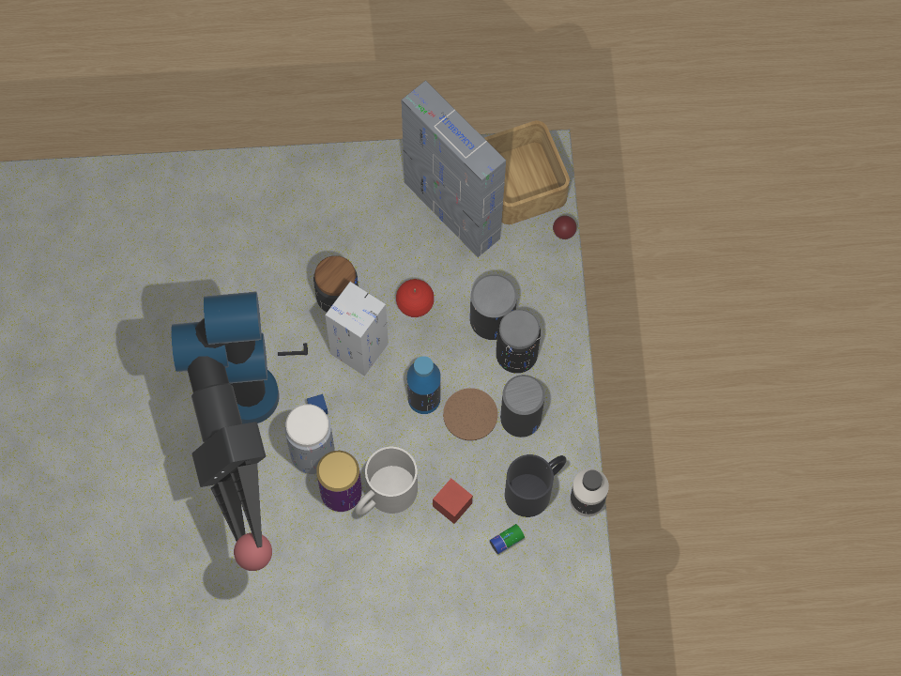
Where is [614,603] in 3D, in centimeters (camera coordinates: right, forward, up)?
(25.5, 318.2, -41.3)

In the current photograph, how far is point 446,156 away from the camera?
3.16 metres

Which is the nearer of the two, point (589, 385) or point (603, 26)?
point (589, 385)

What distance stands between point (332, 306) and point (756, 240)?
59.15 inches

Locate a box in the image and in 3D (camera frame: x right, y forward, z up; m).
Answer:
[452,168], at (0.004, 3.174, 0.263)

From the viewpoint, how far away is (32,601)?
3.18 metres

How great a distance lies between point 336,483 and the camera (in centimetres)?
312.1

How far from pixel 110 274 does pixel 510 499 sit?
0.77 m

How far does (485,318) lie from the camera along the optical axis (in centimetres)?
324.6

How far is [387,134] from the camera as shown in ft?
14.69

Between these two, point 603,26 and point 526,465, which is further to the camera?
point 603,26

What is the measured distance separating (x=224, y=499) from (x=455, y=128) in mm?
665

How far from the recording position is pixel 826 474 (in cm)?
421.2

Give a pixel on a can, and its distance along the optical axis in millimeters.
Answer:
[491,304], 3238 millimeters

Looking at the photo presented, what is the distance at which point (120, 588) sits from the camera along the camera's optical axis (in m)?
3.19

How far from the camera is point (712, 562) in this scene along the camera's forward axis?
414.5 centimetres

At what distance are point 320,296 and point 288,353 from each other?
0.11 meters

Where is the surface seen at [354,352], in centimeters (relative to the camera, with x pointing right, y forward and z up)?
(-15.2, 323.3, -2.3)

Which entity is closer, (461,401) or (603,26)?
(461,401)
